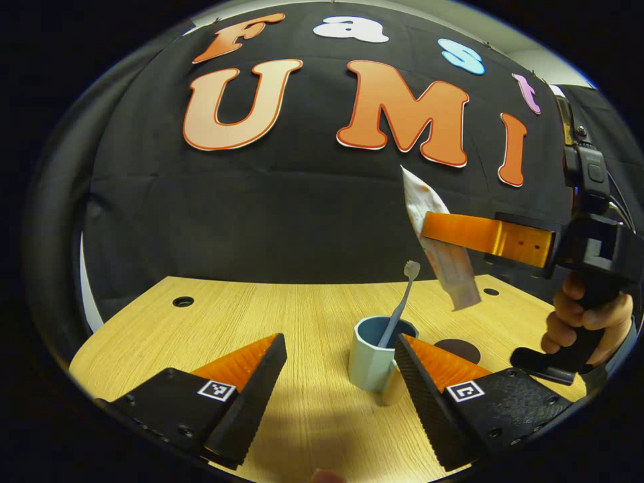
Tell me how far into the scene pixel 384,192 sits, measured from the camera. No need to be exact. Tell me briefly. Answer: Pixel 384,192 has a depth from the camera of 53 centimeters.
What distance is pixel 377,232 from the camera at? No need to be exact. Tell me briefly. Answer: Pixel 377,232 appears at a camera distance of 57 centimeters.
Which one is more in the foreground, pixel 350,120 or pixel 202,265? Tell me briefly. Answer: For pixel 350,120 versus pixel 202,265, closer to the camera is pixel 350,120.
depth from camera for pixel 213,101
No need to be exact. Tell me briefly. Answer: Pixel 213,101 sits 39 centimeters from the camera.
What's the camera depth reading for pixel 394,170? No need to be exact. Tell me briefly. Answer: Pixel 394,170 appears at a camera distance of 51 centimeters.
